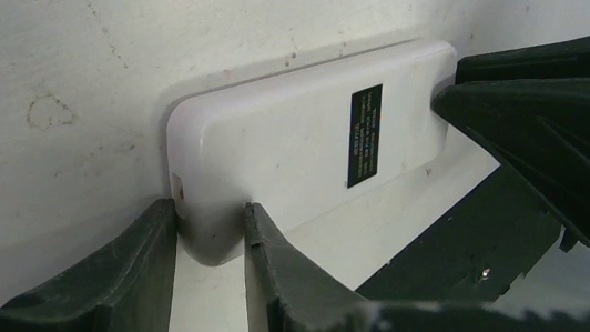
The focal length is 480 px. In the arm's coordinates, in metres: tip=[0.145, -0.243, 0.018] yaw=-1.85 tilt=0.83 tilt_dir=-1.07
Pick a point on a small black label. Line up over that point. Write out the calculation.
Small black label: at (368, 99)
Spot straight below the gripper: (210, 210)
Gap right in the picture ≈ 0.063 m
Gap up in the picture ≈ 0.028 m
Picture right, in the arm's axes = (cos(yaw), sin(yaw)) = (cos(-1.85), sin(-1.85)) = (-0.276, -0.961)
Picture up, in the arm's axes = (-sin(yaw), cos(yaw)) = (0.961, -0.276)
Move = gap right · picture right + gap up · picture up = 0.063 · (-0.276, -0.961) + 0.028 · (0.961, -0.276) = (0.010, -0.068) m
New position = tip + move = (0.145, -0.243) + (0.010, -0.068) = (0.155, -0.311) m
Distance to move = √(0.010² + (-0.068)²) = 0.069 m
Already lined up (within 0.02 m)? 0.069 ≥ 0.02, so no
